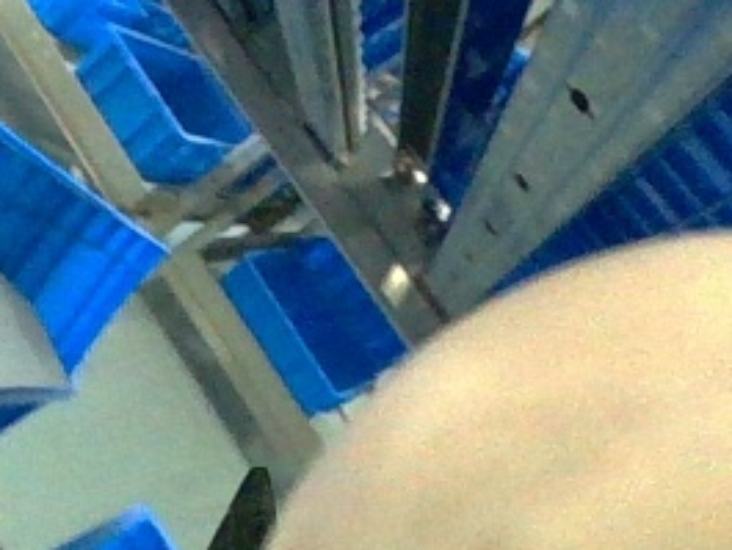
> What is the direct line distance between the point at (407, 454) and the point at (669, 504) (metres)?
0.019 metres
> Using depth, how far is the point at (59, 255) from the point at (534, 432)?
Options: 0.474 metres | 0.699 metres | 0.321 metres | 0.218 metres
0.699 metres
> How far does the point at (534, 432) lie from the point of view of this shot?
Options: 0.077 metres | 0.145 metres
0.077 metres
